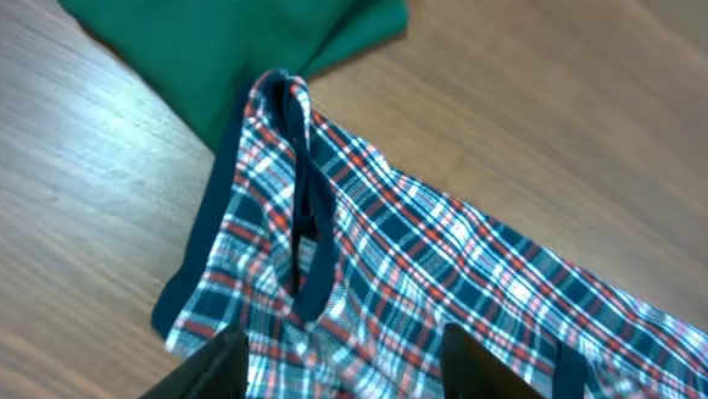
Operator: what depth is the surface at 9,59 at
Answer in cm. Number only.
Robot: 27.8
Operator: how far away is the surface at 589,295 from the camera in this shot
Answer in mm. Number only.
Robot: 381
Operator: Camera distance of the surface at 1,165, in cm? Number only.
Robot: 27.0
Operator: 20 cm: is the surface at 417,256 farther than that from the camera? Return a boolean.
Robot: true
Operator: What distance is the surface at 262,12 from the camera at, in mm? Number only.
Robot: 279
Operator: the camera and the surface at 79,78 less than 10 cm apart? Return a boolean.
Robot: false
